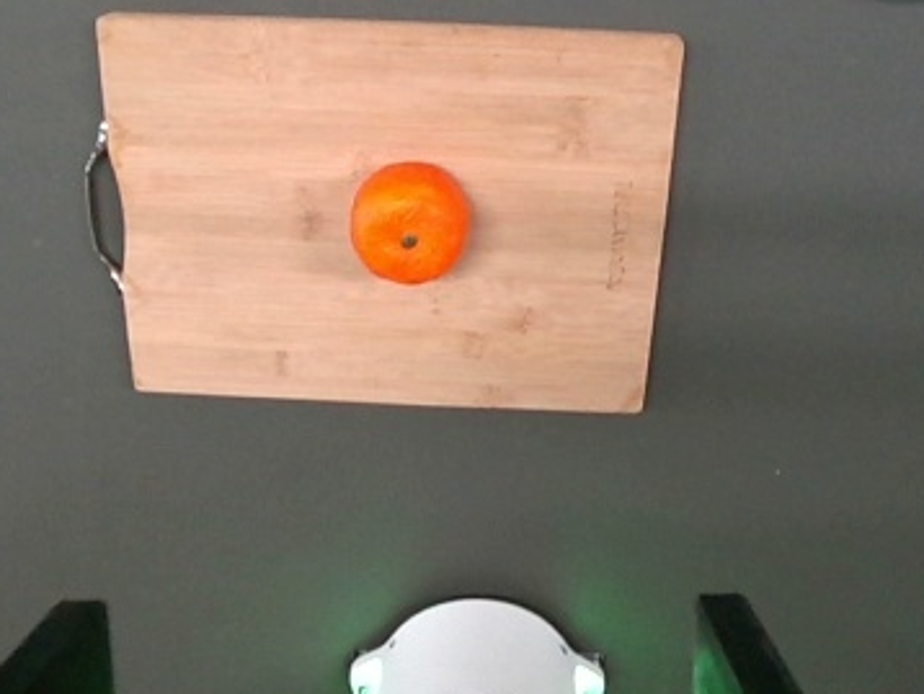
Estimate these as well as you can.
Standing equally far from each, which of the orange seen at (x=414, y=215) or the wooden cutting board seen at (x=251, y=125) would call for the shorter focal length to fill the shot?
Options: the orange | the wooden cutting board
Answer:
the wooden cutting board
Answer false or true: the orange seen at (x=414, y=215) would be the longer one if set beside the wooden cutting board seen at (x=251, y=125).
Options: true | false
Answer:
false
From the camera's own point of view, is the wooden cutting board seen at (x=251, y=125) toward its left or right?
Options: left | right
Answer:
left
